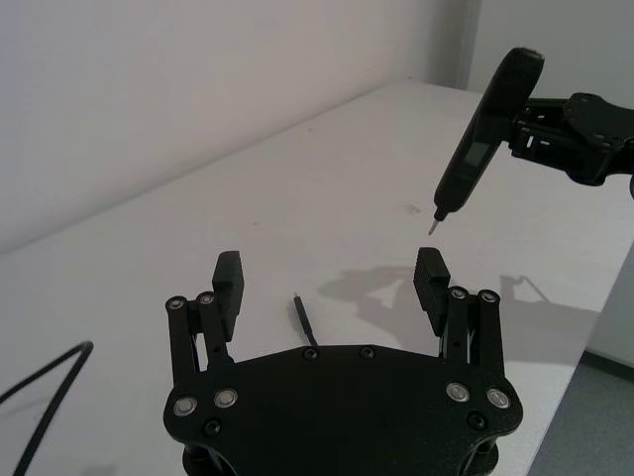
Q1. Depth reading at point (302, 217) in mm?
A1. approximately 504 millimetres

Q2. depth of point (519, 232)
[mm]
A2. approximately 440 millimetres

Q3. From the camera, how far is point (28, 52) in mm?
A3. approximately 432 millimetres

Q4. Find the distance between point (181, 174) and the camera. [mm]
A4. approximately 643 millimetres

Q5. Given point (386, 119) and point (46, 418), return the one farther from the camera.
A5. point (386, 119)

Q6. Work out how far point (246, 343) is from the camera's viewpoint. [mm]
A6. approximately 355 millimetres

